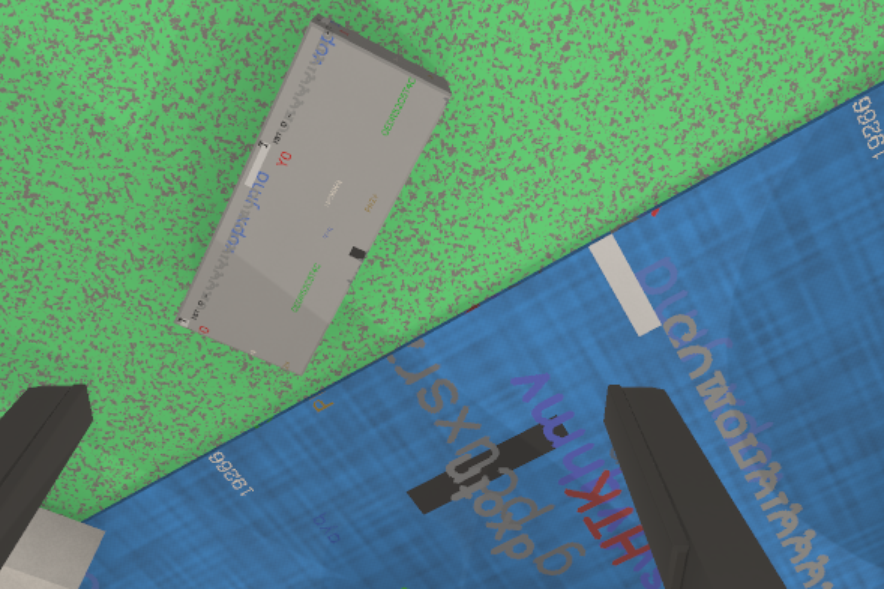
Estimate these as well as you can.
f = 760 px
The gap from the gripper tips to the box at (312, 196) is around 9 centimetres.
The distance from the camera to pixel (794, 281) is 24 centimetres.
The along-axis distance from the fingertips to pixel (251, 176) works out to 9 centimetres.
With the gripper as reference, pixel (794, 281) sits to the right.
To line the gripper up with pixel (251, 176), it should move 3 centimetres left and 1 centimetre up.
